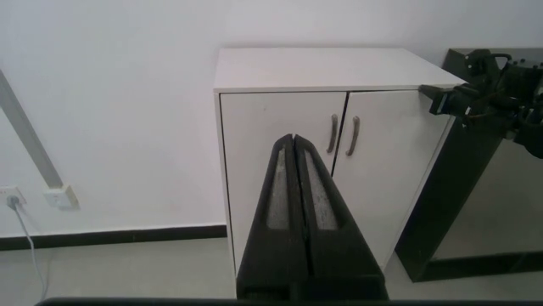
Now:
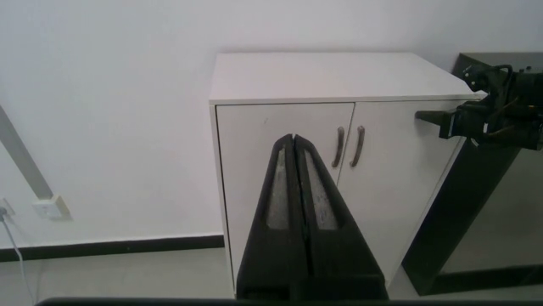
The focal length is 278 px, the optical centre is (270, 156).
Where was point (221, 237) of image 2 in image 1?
[224, 227]
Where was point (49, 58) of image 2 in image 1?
[63, 53]
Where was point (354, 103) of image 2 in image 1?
[347, 92]
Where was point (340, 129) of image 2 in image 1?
[334, 117]
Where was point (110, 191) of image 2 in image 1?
[118, 181]
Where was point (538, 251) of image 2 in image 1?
[525, 238]
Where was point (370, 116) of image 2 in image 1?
[363, 105]
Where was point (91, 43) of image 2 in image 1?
[102, 39]
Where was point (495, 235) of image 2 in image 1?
[484, 221]
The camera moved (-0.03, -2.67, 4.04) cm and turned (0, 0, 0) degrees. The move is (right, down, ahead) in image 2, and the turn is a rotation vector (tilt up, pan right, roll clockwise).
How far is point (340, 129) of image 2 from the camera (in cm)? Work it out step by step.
Same point in image 1: (334, 117)
Lens distortion: small
Corrected for the turn = (334, 117) rotated by (0, 0, 0) degrees = (334, 117)
Parallax in y = 117 - 129 = -12 px
Pixels from centre = 117 - 156 = -39 px
Depth = (focal length * move down - pixels from centre * move ahead) / parallax = (278 * (-2.67) - (-39) * 4.04) / (-12) = (-742.26 - (-157.56)) / (-12) = -584.7 / (-12) = 48.7 cm
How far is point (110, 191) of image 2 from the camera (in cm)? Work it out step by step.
Same point in image 1: (118, 181)
Lens distortion: small
Corrected for the turn = (118, 181) rotated by (0, 0, 0) degrees = (118, 181)
Parallax in y = 181 - 191 = -10 px
Pixels from centre = 181 - 156 = 25 px
Depth = (focal length * move down - pixels from centre * move ahead) / parallax = (278 * (-2.67) - 25 * 4.04) / (-10) = (-742.26 - 101) / (-10) = -843.26 / (-10) = 84.3 cm
